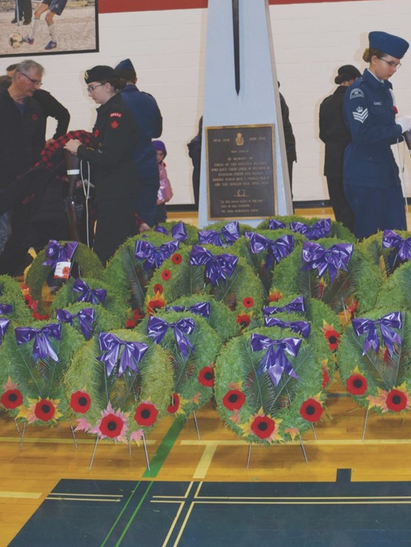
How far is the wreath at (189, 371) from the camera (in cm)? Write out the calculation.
Endpoints: (154, 314), (193, 415)
Real size ≈ 36.1 cm
Size in the image = √((193 − 154)² + (415 − 314)²) = 108 px
Focal length ≈ 850 px
Depth = focal length × real size ÷ size in the image = 850 × 36.1 ÷ 108 = 284.1 cm
